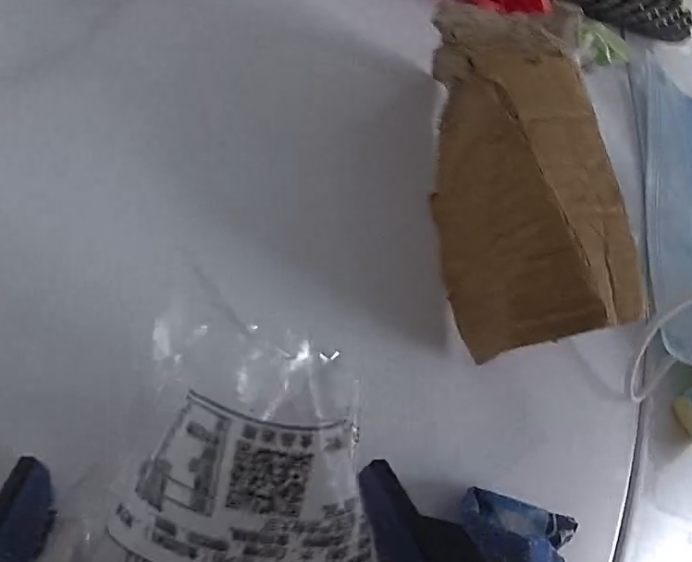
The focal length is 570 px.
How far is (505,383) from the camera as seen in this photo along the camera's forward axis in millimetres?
168

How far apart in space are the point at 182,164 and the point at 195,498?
8.6cm

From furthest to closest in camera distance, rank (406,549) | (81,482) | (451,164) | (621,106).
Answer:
1. (621,106)
2. (451,164)
3. (81,482)
4. (406,549)

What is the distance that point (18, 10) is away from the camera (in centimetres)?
13.3

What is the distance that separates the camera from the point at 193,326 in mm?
130

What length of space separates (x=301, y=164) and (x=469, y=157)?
0.046m

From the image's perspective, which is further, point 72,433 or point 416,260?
point 416,260

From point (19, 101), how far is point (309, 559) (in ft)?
0.425

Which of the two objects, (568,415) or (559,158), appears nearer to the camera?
(559,158)

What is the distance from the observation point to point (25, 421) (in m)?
0.108

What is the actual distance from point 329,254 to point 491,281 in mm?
43

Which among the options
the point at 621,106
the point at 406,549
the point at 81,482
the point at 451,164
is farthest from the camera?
the point at 621,106

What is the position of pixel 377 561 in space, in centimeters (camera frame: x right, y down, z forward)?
(0.8, 5.0, 9.5)

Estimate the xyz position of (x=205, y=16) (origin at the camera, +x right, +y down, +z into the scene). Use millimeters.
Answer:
(-38, -82, 158)

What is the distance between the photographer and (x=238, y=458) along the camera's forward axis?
0.096 meters

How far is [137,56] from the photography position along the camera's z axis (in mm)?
144

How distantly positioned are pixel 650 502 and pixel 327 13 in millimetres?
213

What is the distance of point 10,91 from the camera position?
0.126m

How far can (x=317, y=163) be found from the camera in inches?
6.24

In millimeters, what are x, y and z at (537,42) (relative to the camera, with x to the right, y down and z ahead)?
(57, -66, 144)

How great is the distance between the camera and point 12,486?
0.084 meters

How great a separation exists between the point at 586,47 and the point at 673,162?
0.282 ft
